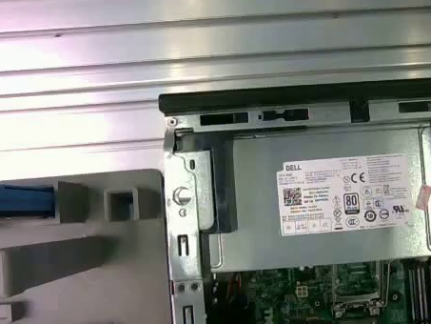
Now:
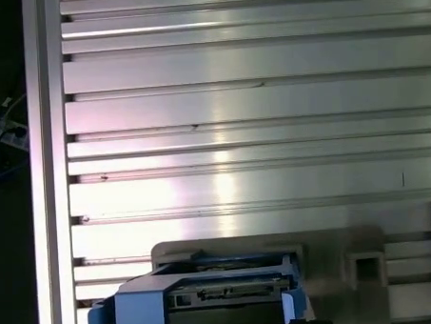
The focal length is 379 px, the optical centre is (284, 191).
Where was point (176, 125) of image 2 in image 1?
out of view
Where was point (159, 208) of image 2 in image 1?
out of view
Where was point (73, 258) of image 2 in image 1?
out of view
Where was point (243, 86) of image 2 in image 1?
[34, 37]
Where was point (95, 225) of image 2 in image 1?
out of view
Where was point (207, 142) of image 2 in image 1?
out of view
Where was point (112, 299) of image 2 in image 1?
out of view
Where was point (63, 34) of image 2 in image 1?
out of view
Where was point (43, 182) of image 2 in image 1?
out of view
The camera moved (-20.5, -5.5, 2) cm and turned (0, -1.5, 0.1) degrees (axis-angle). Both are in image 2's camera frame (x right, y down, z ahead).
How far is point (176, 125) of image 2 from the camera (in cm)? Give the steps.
In image 1: out of view, so can't triangulate
Depth by eye ≈ 36.7 cm
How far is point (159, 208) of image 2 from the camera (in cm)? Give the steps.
In image 1: out of view, so can't triangulate
Depth by eye ≈ 36.3 cm
